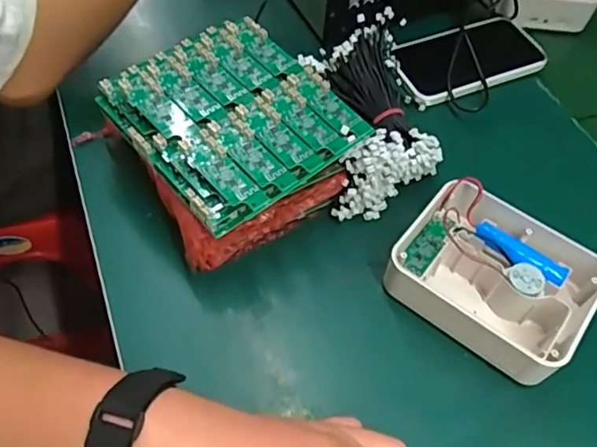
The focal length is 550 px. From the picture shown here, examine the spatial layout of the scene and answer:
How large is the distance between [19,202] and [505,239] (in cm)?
57.5

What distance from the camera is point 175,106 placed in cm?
37.8

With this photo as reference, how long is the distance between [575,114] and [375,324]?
30.6 cm

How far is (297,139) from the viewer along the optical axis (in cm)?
38.1

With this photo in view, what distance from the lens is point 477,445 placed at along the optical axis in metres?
0.354

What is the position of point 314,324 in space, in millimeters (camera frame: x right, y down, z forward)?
(11, 72, 395)

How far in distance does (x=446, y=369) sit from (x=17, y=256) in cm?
63.8

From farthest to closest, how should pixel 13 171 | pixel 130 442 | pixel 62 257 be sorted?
pixel 62 257, pixel 13 171, pixel 130 442

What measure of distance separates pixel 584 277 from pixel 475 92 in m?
0.210

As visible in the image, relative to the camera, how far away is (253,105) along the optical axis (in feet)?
1.273

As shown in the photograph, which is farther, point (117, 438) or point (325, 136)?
point (325, 136)

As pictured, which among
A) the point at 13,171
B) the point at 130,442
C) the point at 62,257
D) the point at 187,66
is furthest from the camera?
the point at 62,257

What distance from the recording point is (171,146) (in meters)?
0.371

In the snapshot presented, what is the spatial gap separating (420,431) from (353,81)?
28.5 cm

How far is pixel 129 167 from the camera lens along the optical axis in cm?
46.6

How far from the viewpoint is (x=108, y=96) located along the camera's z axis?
39.9cm

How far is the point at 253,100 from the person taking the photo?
39.0 cm

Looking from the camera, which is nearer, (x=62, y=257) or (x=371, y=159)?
(x=371, y=159)

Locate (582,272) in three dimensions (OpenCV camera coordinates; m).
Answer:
(0.199, 0.034, 0.395)

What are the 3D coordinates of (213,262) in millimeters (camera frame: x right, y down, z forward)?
(-62, 28, 397)

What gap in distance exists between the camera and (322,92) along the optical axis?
40.4 centimetres

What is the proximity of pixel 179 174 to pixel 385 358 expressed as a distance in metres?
0.189

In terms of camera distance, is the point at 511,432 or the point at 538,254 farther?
the point at 538,254
